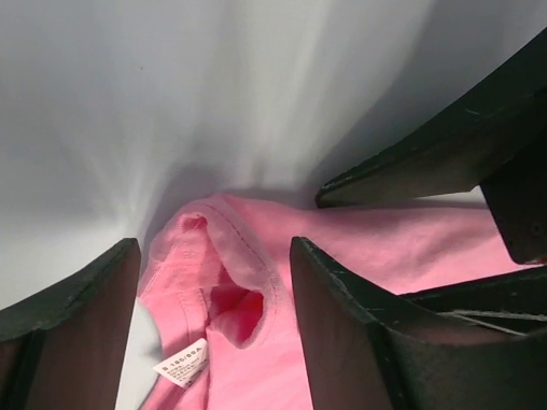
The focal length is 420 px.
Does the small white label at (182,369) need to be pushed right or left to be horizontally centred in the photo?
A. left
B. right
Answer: B
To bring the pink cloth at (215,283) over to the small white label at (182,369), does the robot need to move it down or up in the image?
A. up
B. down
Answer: B
